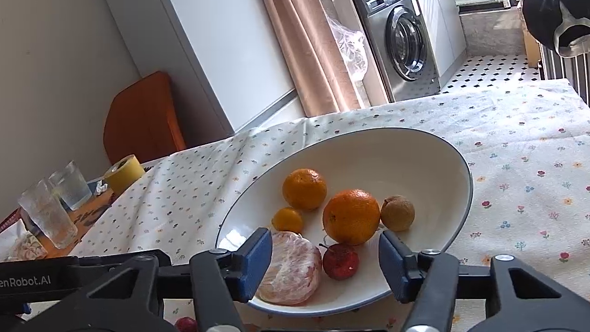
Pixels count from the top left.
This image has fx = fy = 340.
> With the gripper at the image centre, which of its sides is more likely to bump the white oval bowl at (428, 150), right or left?
[A] left
[B] right
B
> Which side of the photo is the brown fruit at (397, 212) not on, right or left?
[A] right
[B] left
B
> Is there more horizontal room between the brown fruit at (397, 212) and the right edge of the photo than between it and the left edge?
[A] no
[B] yes
A
